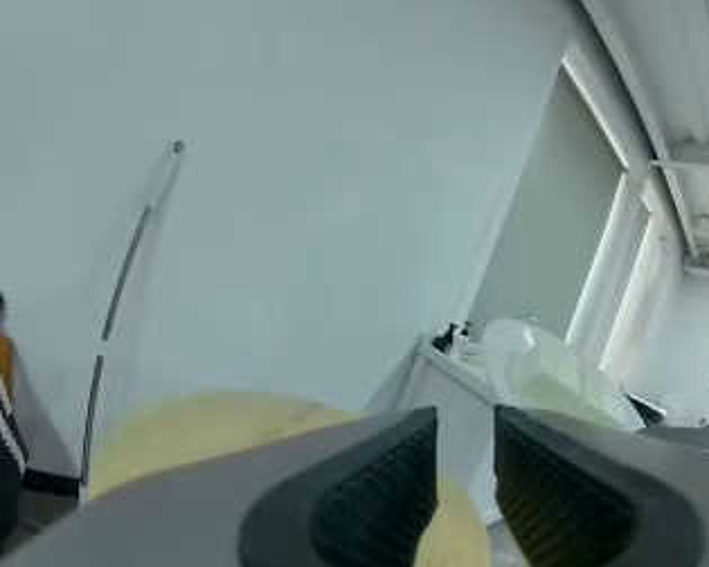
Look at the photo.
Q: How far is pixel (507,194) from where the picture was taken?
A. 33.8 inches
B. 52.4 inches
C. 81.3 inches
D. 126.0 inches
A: B
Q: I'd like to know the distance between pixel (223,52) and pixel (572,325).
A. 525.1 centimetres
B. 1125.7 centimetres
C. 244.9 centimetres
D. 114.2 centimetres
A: C
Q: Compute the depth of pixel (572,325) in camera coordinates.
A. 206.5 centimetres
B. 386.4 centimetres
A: A
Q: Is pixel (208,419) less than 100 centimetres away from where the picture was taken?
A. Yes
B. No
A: A
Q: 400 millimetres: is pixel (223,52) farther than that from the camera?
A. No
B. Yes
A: B
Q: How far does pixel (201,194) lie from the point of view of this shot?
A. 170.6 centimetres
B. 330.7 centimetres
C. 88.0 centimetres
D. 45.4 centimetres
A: C
